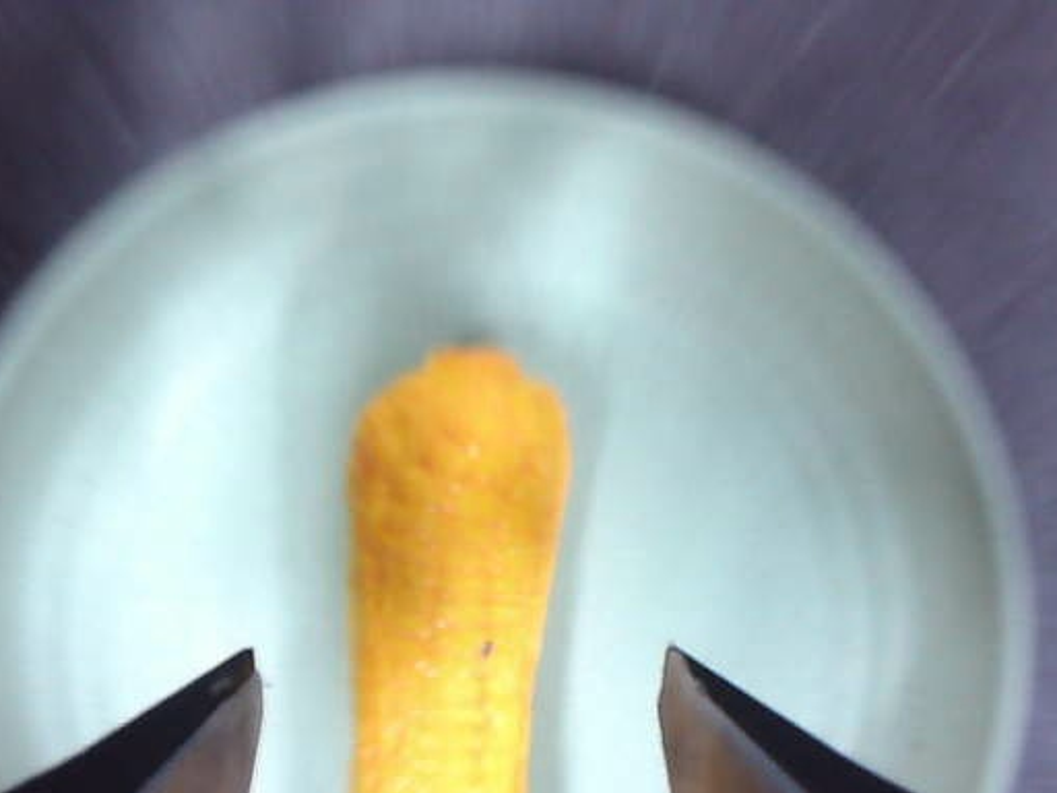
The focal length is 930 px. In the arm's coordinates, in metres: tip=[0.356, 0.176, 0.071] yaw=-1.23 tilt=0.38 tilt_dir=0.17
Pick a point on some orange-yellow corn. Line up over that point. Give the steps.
Orange-yellow corn: at (459, 455)
Going straight down, the gripper lands at: (455, 650)
Offset right in the picture ≈ 0.000 m
Offset up in the picture ≈ 0.033 m
Picture right, in the arm's axes = (cos(yaw), sin(yaw)) = (cos(-1.23), sin(-1.23)) = (0.334, -0.942)
Picture up, in the arm's axes = (-sin(yaw), cos(yaw)) = (0.942, 0.334)
Move = offset right * picture right + offset up * picture up = 0.000 * (0.334, -0.942) + 0.033 * (0.942, 0.334) = (0.031, 0.011) m
Target = tip + move = (0.356, 0.176) + (0.031, 0.011) = (0.387, 0.187) m
Length of the move = sqrt(0.031^2 + 0.011^2) = 0.033 m
Lined up to begin with (within 0.02 m)? 0.033 >= 0.02, so no
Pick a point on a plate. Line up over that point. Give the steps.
Plate: at (793, 506)
Going straight down, the gripper lands at: (455, 650)
Offset right in the picture ≈ 0.070 m
Offset up in the picture ≈ 0.025 m
Picture right, in the arm's axes = (cos(yaw), sin(yaw)) = (cos(-1.23), sin(-1.23)) = (0.334, -0.942)
Picture up, in the arm's axes = (-sin(yaw), cos(yaw)) = (0.942, 0.334)
Move = offset right * picture right + offset up * picture up = 0.070 * (0.334, -0.942) + 0.025 * (0.942, 0.334) = (0.047, -0.058) m
Target = tip + move = (0.356, 0.176) + (0.047, -0.058) = (0.403, 0.118) m
Length of the move = sqrt(0.047^2 + (-0.058)^2) = 0.075 m
Lined up to begin with (within 0.02 m)? 0.075 >= 0.02, so no
